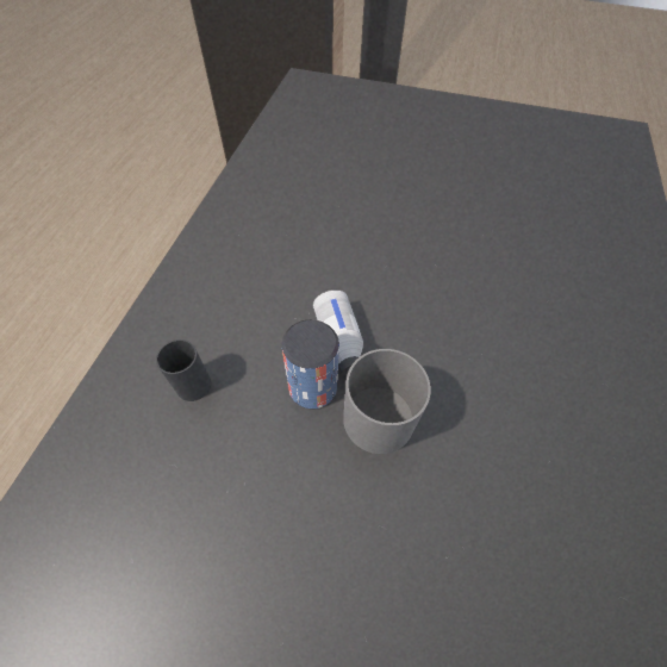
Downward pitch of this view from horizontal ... 57 deg
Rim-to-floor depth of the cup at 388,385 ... 10.0 cm
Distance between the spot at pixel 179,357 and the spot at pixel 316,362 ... 20.6 cm
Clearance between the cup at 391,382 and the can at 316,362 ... 1.8 cm
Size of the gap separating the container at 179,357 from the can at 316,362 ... 10.7 cm
